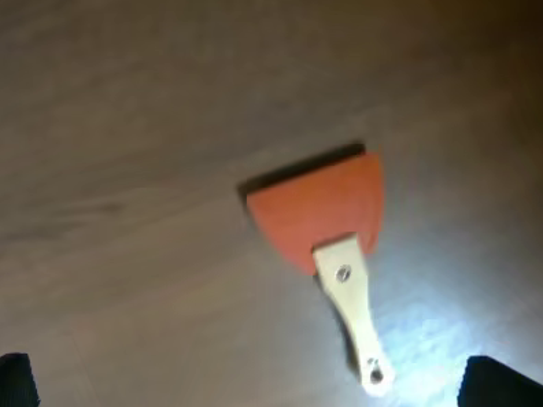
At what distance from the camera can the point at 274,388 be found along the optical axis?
35.4cm

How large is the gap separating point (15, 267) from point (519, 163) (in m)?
0.388

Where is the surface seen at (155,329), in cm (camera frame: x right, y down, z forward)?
(-9.0, 9.8, 33.8)

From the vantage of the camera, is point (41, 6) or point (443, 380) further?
point (443, 380)

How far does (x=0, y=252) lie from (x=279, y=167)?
217mm

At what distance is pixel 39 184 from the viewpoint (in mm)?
314

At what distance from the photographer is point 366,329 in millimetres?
338

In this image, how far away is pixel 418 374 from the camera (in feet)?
1.194

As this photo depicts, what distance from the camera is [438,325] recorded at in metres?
0.359

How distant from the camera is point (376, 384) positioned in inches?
13.61

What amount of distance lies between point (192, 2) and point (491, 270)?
30.2 cm

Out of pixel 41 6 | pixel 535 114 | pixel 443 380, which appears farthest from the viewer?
pixel 443 380

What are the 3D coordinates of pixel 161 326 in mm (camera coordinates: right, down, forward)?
(-86, 96, 338)

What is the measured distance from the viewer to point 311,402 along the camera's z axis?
359 millimetres

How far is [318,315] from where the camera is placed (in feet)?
1.145

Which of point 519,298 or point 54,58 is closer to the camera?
point 54,58

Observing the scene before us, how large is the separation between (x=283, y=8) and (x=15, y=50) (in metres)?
0.189

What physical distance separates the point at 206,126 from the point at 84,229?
0.119m

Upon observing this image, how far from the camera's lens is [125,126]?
0.315 meters

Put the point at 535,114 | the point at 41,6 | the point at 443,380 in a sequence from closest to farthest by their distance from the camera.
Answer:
the point at 41,6, the point at 535,114, the point at 443,380

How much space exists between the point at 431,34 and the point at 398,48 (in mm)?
25

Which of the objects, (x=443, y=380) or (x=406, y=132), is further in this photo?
(x=443, y=380)

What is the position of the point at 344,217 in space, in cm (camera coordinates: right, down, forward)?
(5.2, 1.0, 32.5)
